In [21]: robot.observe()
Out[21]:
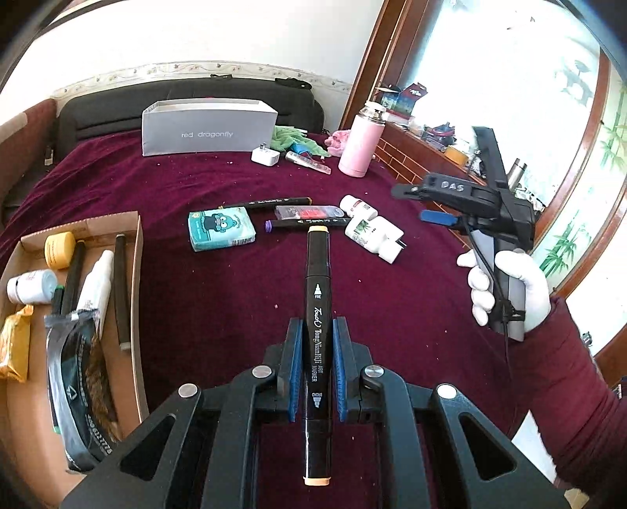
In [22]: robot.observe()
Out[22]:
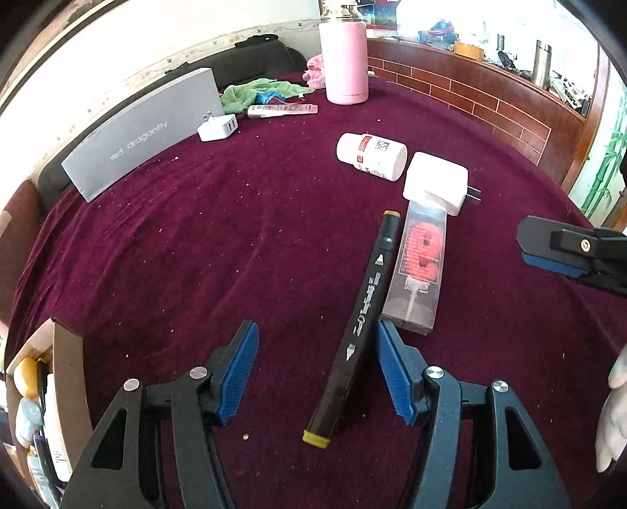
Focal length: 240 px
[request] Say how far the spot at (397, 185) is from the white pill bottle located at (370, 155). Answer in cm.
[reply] 3
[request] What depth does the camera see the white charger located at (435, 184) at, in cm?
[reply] 15
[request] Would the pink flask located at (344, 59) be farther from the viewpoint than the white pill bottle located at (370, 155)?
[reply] yes
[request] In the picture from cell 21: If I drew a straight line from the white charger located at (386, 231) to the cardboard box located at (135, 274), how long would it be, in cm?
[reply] 31
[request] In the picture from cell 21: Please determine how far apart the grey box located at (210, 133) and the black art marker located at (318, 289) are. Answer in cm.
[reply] 43
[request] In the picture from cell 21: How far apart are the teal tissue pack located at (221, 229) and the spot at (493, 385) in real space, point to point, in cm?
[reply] 38
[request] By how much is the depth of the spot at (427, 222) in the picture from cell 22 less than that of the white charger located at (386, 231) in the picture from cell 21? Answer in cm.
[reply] 19
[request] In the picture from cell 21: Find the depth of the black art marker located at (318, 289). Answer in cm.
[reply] 12
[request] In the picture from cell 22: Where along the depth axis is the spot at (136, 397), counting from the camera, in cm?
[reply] 6
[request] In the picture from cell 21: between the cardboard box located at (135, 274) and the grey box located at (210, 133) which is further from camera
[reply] grey box
